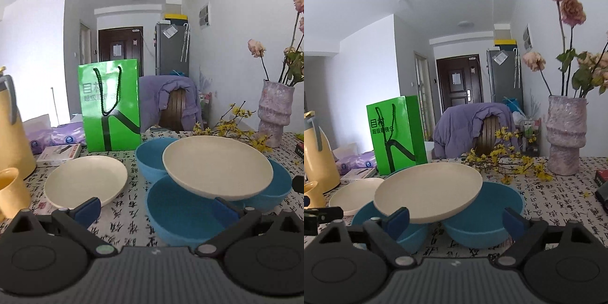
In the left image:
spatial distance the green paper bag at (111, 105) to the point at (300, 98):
37.4 inches
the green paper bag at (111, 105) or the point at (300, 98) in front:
the green paper bag at (111, 105)
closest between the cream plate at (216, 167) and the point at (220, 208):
the point at (220, 208)
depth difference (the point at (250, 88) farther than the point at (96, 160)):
28.5 inches
